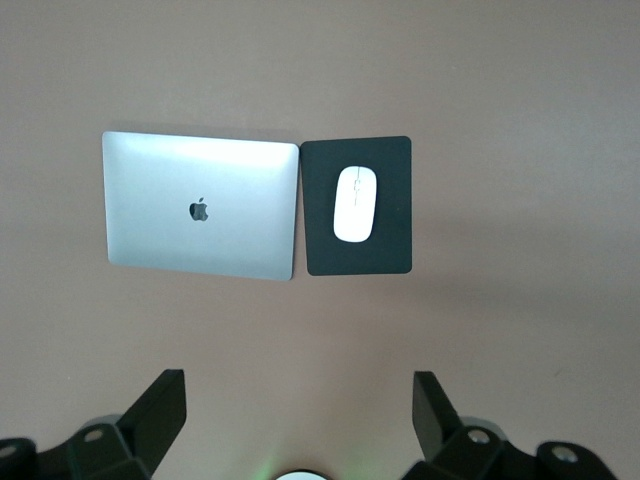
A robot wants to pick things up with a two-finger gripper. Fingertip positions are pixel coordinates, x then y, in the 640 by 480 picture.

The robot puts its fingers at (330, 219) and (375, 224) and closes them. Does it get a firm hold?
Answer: Yes

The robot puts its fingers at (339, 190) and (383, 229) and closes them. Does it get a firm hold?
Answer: No

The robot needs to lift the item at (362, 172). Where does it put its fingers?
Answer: [[329, 200], [380, 206]]

